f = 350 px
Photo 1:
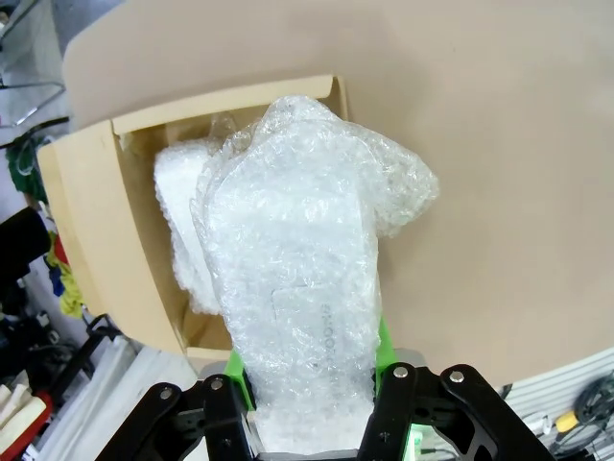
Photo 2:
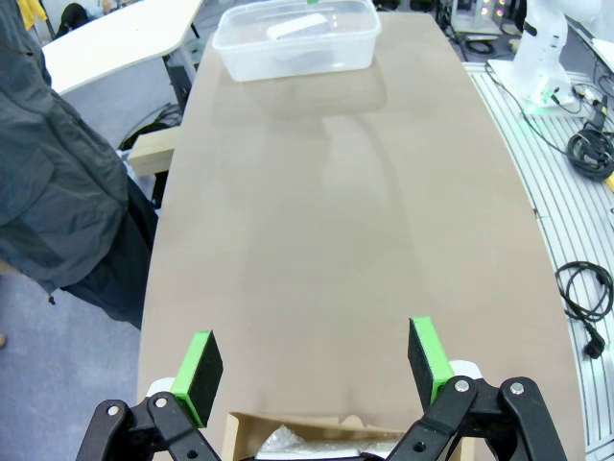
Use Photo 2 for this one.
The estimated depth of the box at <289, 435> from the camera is 30.0 cm.
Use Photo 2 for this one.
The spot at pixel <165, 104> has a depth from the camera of 215.9 cm.
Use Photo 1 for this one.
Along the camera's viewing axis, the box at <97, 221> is 31.0 cm out.
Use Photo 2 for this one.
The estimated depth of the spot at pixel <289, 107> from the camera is 62.4 cm.
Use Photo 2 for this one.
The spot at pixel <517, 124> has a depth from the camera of 73.1 cm.
